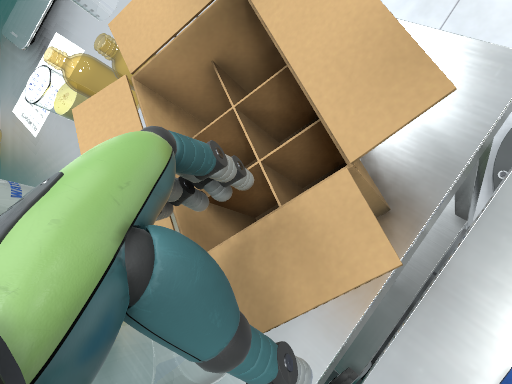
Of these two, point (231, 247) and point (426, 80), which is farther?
point (231, 247)

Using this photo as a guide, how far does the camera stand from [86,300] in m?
0.076

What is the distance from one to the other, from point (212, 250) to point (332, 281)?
9.8cm

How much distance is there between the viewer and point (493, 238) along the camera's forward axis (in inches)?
13.59

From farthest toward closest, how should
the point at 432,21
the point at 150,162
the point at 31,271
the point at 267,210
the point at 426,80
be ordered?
the point at 432,21 → the point at 267,210 → the point at 426,80 → the point at 150,162 → the point at 31,271

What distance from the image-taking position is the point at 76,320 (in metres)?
0.072

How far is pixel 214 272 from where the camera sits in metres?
0.107

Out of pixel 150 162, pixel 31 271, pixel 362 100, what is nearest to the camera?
pixel 31 271

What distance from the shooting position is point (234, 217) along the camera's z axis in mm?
391

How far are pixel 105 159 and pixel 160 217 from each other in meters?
0.108

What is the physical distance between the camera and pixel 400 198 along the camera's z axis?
366mm

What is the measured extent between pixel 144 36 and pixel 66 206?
1.072 feet

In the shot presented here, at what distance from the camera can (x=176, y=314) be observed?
98mm

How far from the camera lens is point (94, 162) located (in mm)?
106

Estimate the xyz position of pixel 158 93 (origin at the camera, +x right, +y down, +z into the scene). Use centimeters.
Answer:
(-11.0, -11.1, 39.9)

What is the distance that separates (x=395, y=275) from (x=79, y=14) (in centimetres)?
81.9

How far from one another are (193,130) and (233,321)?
34.2 cm

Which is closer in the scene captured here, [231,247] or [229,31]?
[231,247]

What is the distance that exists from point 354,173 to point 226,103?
0.845 feet

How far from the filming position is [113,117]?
1.152 feet

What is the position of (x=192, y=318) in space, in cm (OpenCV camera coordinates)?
(-1.8, 3.6, 10.1)

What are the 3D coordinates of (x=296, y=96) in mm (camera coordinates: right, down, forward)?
(44, -103, 382)

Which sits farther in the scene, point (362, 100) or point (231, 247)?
point (231, 247)
